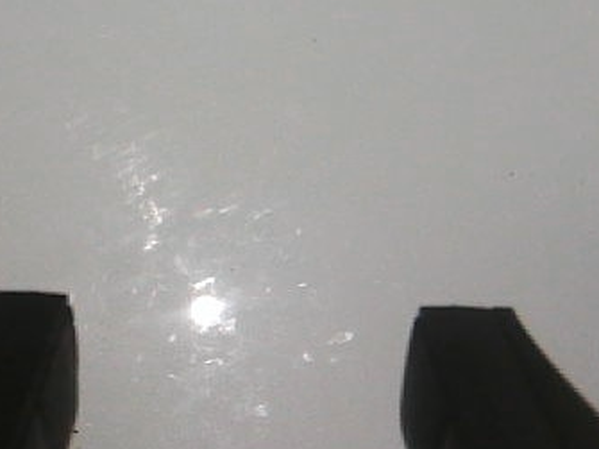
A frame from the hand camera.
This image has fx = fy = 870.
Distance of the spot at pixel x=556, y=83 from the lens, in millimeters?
about 475mm
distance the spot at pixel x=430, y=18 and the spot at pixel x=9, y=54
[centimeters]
about 25cm
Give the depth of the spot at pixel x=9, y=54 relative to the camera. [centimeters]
about 50cm
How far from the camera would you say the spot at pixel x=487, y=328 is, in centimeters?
about 11cm
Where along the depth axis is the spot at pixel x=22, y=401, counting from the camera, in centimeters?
about 9cm
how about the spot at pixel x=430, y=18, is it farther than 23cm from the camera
yes
